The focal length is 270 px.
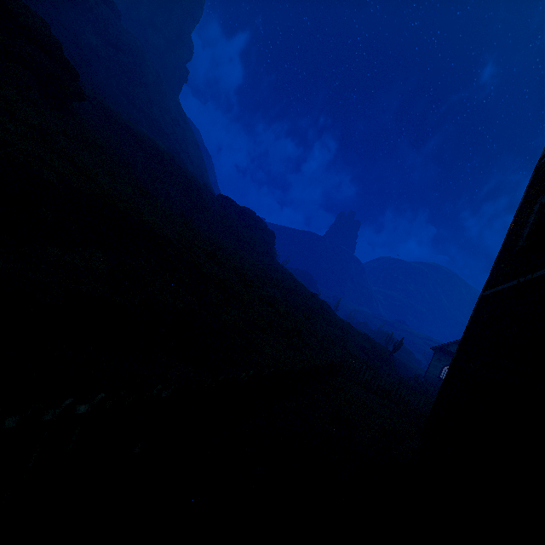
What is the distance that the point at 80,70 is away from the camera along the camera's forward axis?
29.4 meters

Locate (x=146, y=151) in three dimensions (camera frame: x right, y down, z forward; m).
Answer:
(-12.48, -11.97, 26.89)

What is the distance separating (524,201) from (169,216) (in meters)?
15.8

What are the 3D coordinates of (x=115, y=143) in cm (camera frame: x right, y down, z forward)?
(-1256, -1031, 2178)

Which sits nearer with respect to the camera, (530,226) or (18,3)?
(530,226)

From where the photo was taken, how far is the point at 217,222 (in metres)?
33.1

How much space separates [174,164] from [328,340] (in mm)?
25933

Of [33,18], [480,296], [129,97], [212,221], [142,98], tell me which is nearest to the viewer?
[480,296]

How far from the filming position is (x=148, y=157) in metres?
26.4

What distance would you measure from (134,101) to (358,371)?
157 feet

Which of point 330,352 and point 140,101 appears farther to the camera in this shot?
point 140,101

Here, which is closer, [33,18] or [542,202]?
[542,202]

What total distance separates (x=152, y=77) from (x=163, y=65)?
52.1 feet

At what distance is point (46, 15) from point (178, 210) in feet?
80.5

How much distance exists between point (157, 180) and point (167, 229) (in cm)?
1586

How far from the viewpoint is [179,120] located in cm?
5544

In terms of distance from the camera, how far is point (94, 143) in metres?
15.0

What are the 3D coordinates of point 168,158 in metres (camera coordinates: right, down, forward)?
(-11.56, -12.59, 30.19)

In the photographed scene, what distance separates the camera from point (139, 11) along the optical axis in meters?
53.6

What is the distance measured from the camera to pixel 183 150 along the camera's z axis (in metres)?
51.4

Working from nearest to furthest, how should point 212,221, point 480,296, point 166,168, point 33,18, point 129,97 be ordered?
point 480,296 → point 33,18 → point 166,168 → point 212,221 → point 129,97

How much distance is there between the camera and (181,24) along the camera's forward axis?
58.9 metres

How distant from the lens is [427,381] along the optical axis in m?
36.2
